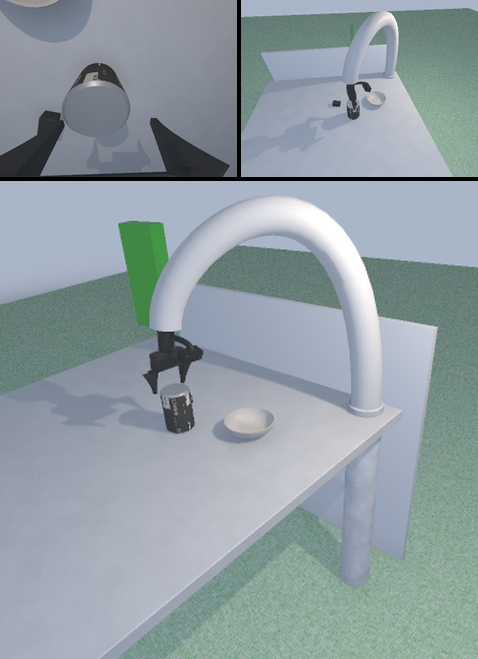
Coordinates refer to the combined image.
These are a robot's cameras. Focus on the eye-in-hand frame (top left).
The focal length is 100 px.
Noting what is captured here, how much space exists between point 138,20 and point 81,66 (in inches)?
5.14

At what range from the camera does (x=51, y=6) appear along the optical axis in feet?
0.509

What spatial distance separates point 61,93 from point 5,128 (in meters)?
0.143

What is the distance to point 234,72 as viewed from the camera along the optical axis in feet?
0.849

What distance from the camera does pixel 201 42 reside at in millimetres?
214

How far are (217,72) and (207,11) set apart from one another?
140 mm

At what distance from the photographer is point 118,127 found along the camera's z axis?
0.124 metres

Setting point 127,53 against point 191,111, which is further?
point 191,111

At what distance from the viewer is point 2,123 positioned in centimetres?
21.5

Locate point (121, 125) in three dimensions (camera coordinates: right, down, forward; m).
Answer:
(0.004, 0.043, 0.123)

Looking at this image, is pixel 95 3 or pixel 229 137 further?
pixel 229 137

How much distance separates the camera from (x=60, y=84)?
0.202 metres

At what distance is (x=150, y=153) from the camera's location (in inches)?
13.10

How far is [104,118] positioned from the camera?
0.115m

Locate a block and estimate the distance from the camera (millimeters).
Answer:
(47, 120), 200 millimeters

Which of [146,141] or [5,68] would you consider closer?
[5,68]

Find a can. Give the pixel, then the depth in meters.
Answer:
(96,102), 0.106 meters

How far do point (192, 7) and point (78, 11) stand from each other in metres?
0.195

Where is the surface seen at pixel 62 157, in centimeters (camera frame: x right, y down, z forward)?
(-15.0, 18.4, 27.8)
